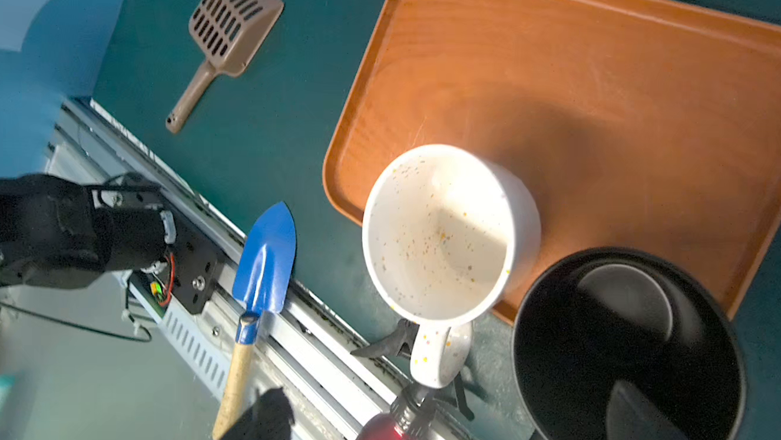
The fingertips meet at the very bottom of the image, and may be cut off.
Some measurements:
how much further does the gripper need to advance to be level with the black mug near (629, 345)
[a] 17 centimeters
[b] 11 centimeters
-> b
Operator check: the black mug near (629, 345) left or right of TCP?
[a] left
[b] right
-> b
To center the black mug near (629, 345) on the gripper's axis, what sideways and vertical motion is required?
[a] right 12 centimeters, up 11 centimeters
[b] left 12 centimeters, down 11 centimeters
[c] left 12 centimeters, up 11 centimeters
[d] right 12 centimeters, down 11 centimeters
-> d
